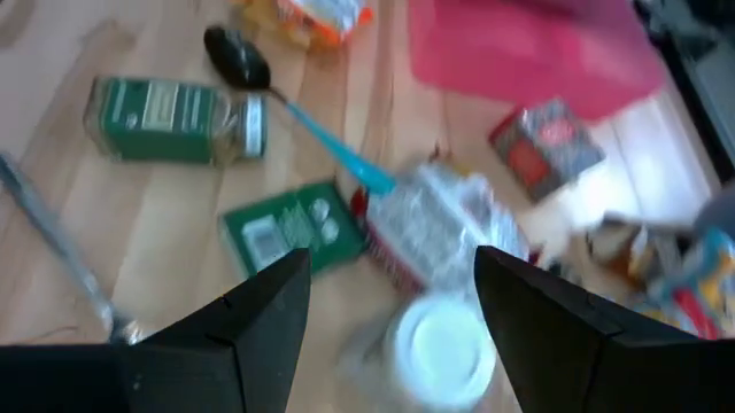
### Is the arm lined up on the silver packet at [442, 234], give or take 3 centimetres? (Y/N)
N

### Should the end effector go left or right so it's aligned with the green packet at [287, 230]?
left

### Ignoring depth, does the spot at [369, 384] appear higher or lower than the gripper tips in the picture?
lower

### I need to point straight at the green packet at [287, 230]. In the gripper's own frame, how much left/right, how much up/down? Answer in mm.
left: 60 millimetres and down: 42 millimetres

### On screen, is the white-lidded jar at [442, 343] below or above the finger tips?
below

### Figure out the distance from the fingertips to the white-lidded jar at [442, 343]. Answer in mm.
63 millimetres

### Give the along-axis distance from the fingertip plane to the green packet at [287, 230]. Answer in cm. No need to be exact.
12 centimetres

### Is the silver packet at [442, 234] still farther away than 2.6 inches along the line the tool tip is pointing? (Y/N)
Y

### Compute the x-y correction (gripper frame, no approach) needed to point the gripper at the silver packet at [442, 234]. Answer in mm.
right: 42 millimetres and down: 54 millimetres

